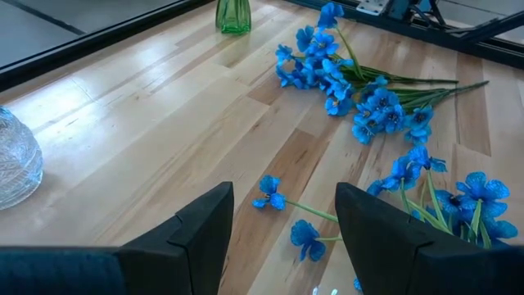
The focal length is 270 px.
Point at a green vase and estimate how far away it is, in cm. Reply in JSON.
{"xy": [237, 23], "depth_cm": 46.4}
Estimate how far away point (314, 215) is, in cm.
23.9
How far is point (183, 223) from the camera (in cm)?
6.9
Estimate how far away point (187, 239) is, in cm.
6.1
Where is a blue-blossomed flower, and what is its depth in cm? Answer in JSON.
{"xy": [304, 233], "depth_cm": 21.1}
